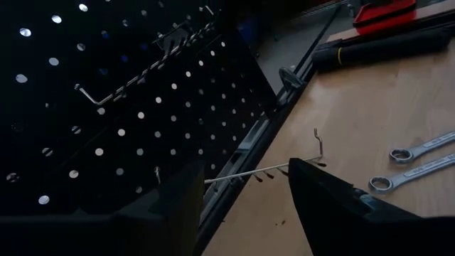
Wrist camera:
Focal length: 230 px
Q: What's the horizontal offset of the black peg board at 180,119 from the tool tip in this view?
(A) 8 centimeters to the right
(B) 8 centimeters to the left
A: B
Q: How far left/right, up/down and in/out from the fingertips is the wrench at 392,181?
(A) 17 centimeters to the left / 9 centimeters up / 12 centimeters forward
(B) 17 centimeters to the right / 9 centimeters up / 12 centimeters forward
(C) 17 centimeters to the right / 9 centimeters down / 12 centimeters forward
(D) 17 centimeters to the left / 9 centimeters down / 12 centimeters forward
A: C
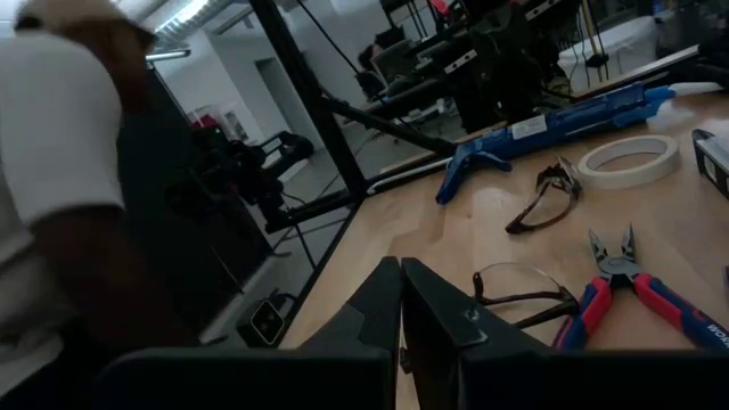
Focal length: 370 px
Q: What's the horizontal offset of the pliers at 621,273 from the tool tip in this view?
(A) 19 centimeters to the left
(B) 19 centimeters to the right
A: B
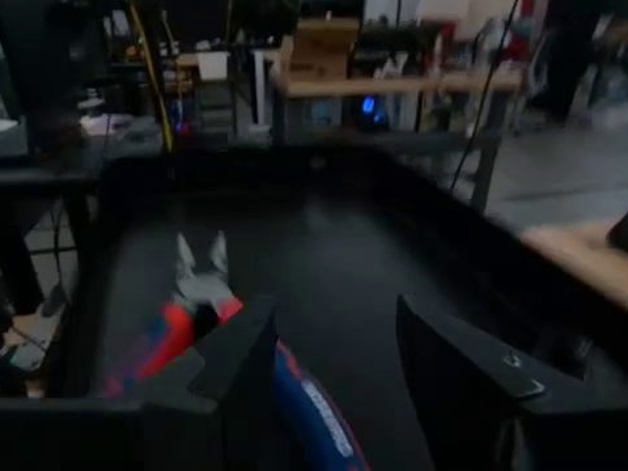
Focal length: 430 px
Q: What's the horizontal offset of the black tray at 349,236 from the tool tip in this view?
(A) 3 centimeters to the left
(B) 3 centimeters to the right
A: B
